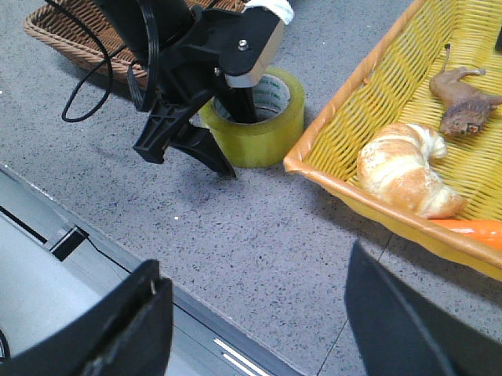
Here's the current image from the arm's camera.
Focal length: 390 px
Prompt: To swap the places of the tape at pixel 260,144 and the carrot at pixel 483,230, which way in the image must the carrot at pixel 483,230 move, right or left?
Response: left

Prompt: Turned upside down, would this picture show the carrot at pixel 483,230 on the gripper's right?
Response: no

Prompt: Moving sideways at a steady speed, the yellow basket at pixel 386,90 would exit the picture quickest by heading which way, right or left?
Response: right

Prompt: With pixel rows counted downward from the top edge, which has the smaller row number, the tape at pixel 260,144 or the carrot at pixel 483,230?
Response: the tape

